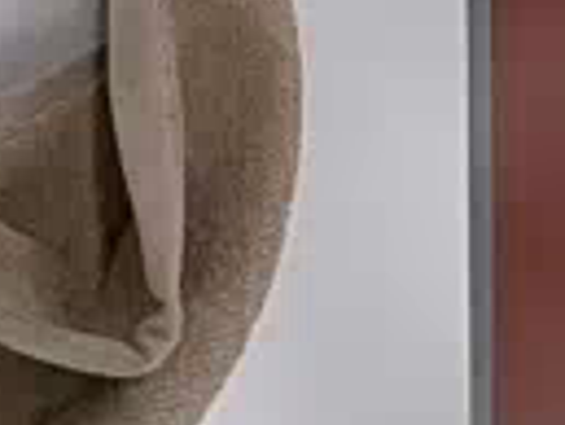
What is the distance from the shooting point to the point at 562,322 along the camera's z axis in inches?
105.15

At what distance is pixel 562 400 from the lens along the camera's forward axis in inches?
107.92

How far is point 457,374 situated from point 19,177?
293mm

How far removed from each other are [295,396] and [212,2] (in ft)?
0.608

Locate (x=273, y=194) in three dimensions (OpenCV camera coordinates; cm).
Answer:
(-0.3, -0.5, 27.0)

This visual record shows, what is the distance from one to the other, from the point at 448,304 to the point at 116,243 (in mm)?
238

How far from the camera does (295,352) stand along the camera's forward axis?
1.279 ft

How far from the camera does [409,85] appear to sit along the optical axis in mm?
420

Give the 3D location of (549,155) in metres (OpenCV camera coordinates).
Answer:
(0.616, -0.146, 2.475)

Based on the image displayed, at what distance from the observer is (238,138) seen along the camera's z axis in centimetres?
26.8

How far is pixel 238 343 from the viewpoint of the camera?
26.7 cm

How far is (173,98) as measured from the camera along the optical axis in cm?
25.1

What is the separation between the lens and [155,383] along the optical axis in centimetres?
25.8

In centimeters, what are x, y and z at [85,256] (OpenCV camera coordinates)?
(-5.6, 1.3, 26.7)

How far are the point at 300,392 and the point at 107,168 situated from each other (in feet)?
0.532

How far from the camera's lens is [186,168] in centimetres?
26.5
